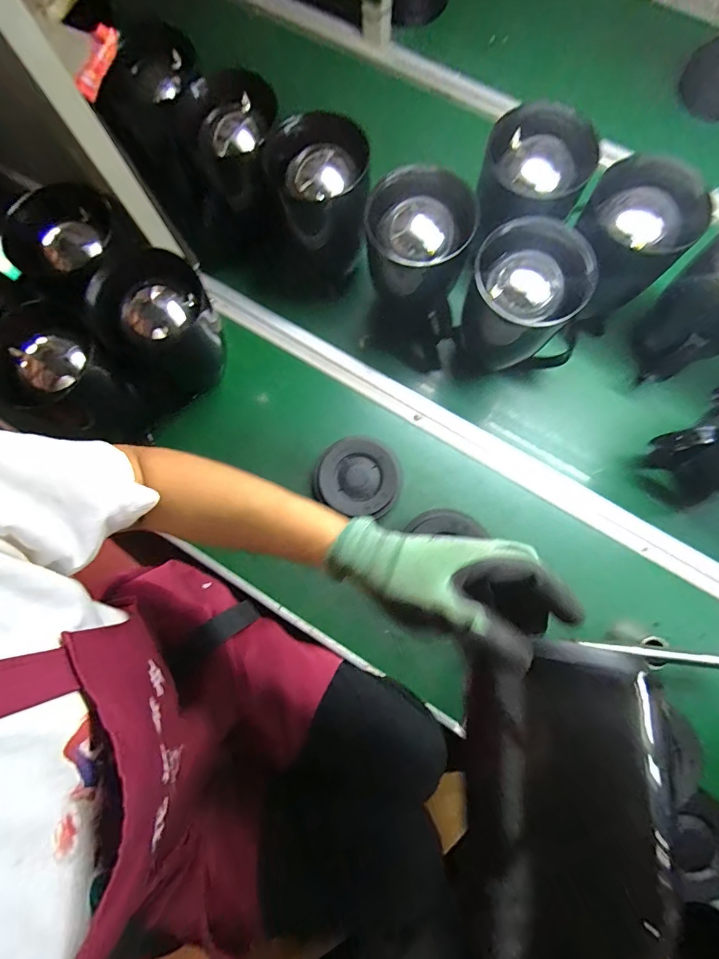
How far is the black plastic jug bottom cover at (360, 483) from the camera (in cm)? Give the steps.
Endpoints: (310, 479), (400, 479)
Physical span: about 12.9 cm
Span in the image = 400 - 310 = 90 px
Focal length: about 420 px
Distance = focal length * physical span / span in the image = 420 * 12.9 / 90 = 60.2 cm
